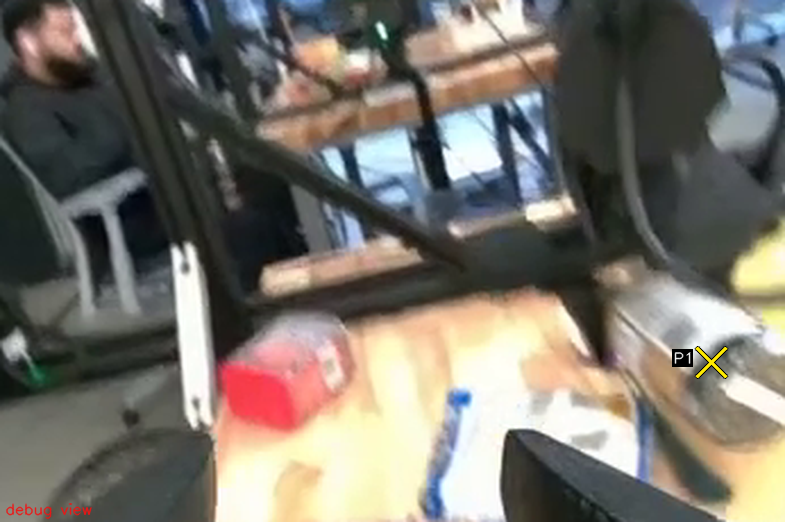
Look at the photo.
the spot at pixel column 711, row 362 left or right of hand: Right
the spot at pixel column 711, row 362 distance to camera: 34.1 cm
